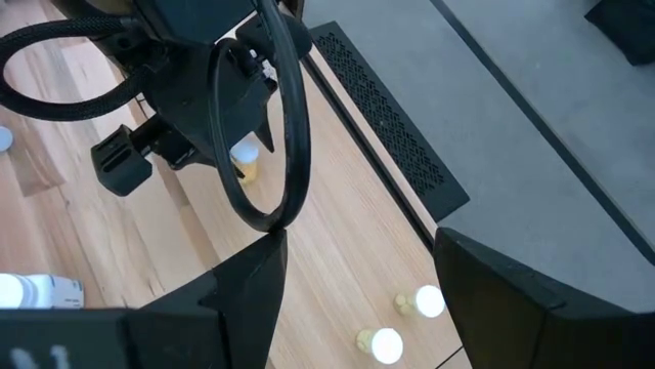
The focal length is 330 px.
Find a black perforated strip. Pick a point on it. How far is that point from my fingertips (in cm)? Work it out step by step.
Where the fingertips would meet: pixel (364, 243), depth ≈ 10.9 cm
Black perforated strip: pixel (389, 113), depth ≈ 83.5 cm
Forward = object depth - fingertip depth = 83.5 - 10.9 = 72.6 cm
Right of the fingertips ≈ 13.4 cm
Down from the fingertips ≈ -20.3 cm
Straight-line distance = √(forward² + right² + down²) = √(72.6² + 13.4² + (-20.3)²) = 76.6 cm
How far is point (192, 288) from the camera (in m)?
0.067
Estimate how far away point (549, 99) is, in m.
1.776
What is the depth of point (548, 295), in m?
0.062
